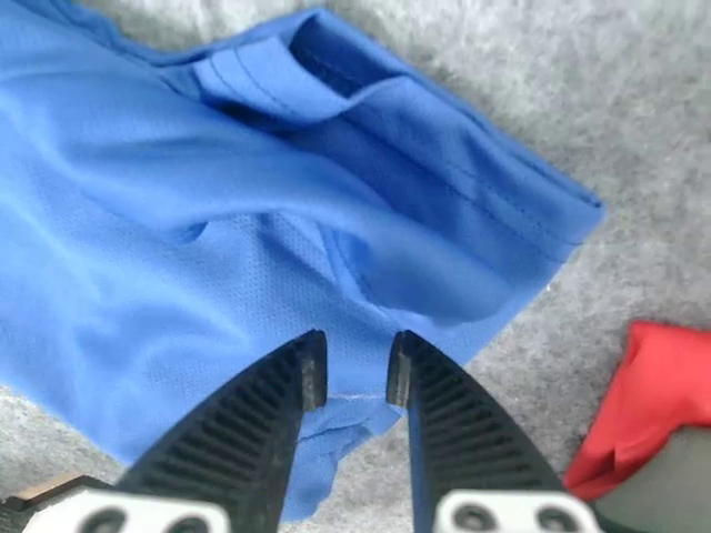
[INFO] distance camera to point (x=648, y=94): 12.0 cm
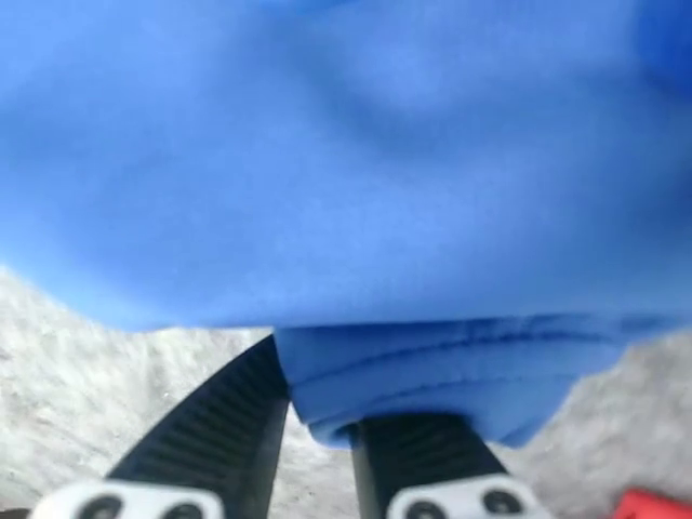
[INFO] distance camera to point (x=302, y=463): 16.6 cm
